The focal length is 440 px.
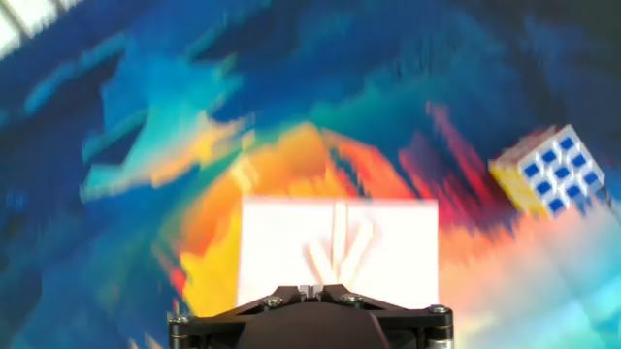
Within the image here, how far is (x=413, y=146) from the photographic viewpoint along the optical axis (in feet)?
1.311

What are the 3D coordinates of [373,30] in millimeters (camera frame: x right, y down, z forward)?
(52, -133, 389)

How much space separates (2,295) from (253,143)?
0.265 metres

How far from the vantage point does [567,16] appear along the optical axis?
39.5cm

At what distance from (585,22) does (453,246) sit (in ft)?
0.772

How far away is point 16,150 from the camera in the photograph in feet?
1.263

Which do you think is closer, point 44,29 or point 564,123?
point 44,29

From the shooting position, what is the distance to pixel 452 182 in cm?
40.4

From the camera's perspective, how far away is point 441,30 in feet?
1.283

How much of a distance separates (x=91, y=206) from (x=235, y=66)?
0.179m

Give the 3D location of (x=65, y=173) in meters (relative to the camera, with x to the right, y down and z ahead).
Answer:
(-0.220, -0.007, 0.389)

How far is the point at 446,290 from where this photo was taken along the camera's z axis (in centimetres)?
41.2

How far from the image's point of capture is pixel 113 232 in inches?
15.53

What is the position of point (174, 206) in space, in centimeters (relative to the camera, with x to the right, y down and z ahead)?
(-12.6, 2.3, 39.5)

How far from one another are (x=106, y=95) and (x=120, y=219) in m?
0.110

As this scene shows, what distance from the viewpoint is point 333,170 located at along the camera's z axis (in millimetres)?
398

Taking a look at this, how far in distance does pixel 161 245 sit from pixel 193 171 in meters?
0.074

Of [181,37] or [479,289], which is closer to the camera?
[181,37]

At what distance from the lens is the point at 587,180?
381mm

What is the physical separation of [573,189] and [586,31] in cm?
14.6
